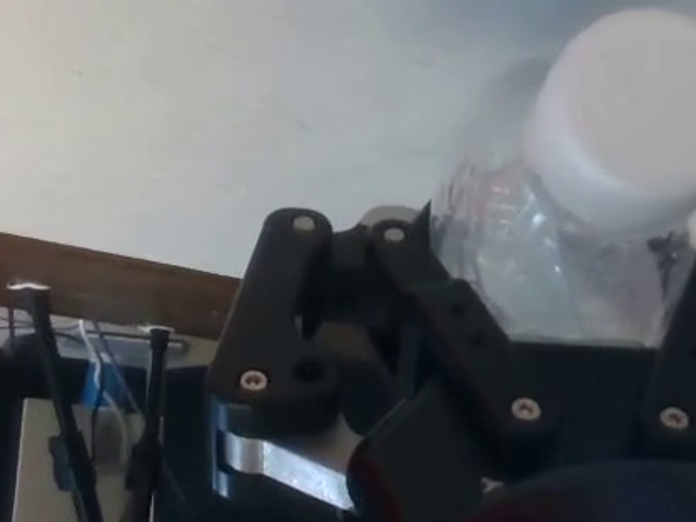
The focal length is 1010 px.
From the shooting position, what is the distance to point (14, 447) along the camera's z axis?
136.4cm

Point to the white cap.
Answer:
(638, 124)

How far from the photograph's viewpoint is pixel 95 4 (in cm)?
31.6

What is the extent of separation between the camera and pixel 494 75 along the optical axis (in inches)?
13.42

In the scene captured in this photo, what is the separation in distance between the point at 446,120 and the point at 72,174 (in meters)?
0.202

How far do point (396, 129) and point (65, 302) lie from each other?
81.1 centimetres

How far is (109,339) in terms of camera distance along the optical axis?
1473 mm

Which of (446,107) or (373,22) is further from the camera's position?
(446,107)

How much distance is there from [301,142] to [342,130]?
0.025 meters

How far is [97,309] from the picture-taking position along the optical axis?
115.9 cm

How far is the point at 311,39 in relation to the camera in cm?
32.6

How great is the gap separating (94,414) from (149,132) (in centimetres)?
123.9

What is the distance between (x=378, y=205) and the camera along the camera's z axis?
1.655 ft

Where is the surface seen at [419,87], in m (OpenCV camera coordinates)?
(0.025, -0.060, 0.356)

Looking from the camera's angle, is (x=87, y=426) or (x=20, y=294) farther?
(x=87, y=426)

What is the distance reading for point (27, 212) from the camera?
579 mm

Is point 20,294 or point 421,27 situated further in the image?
point 20,294

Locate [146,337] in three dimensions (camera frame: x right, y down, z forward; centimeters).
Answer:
(-29.3, 11.2, 149.4)
